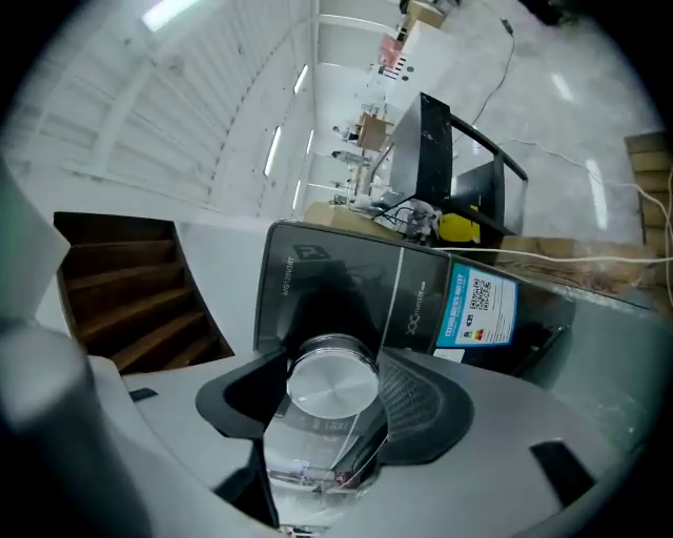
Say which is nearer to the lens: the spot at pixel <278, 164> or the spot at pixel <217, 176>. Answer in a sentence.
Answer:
The closer one is the spot at pixel <217, 176>.
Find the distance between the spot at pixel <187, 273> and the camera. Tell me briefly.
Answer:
129 cm, roughly.
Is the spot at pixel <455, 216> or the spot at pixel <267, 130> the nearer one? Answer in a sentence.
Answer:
It looks like the spot at pixel <455, 216> is nearer.
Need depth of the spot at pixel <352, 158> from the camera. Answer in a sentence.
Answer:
I'd say 466 cm.
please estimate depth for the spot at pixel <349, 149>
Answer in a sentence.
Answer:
Its depth is about 492 cm.
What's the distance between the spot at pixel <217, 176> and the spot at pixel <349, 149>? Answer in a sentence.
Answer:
The distance is about 485 cm.
